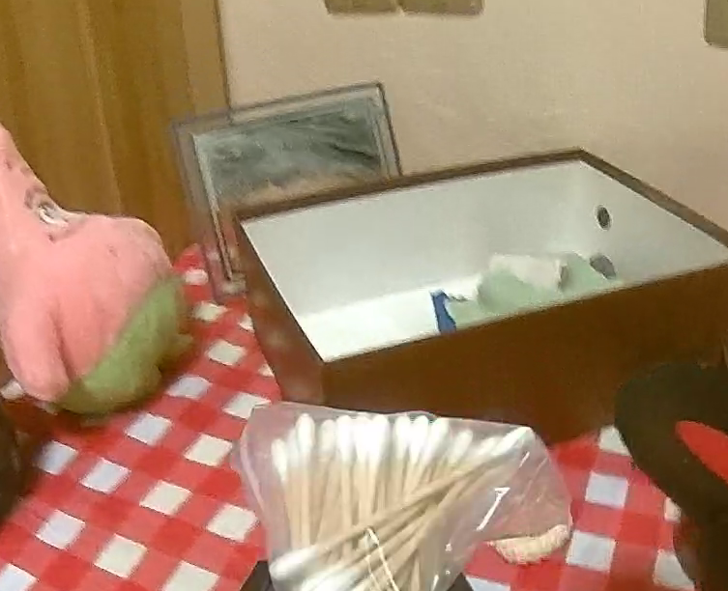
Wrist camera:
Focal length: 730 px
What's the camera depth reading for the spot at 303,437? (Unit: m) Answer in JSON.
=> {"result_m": 0.154}
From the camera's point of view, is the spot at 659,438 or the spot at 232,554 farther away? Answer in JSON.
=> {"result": "spot at 232,554"}
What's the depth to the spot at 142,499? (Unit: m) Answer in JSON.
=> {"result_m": 0.460}
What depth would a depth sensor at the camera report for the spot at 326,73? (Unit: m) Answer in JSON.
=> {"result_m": 0.770}
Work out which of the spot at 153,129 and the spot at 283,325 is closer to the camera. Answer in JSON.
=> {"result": "spot at 283,325"}
